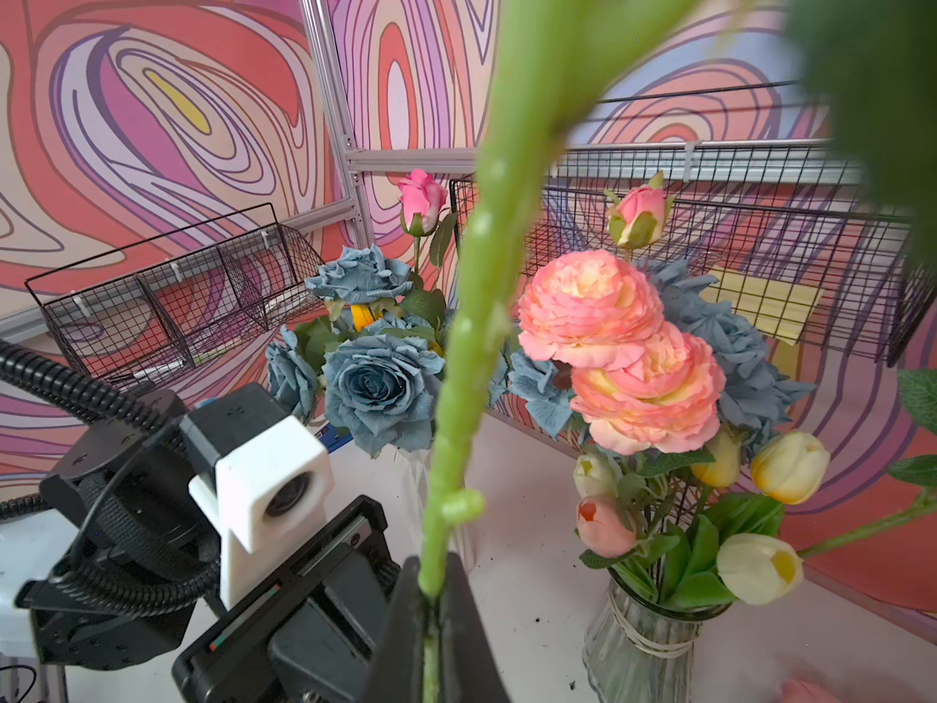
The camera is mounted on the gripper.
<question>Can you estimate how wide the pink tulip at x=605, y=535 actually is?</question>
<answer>About 2.8 centimeters</answer>
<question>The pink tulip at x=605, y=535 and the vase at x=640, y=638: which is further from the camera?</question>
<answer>The vase</answer>
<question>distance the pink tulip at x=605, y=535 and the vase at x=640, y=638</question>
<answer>About 15.5 centimeters</answer>
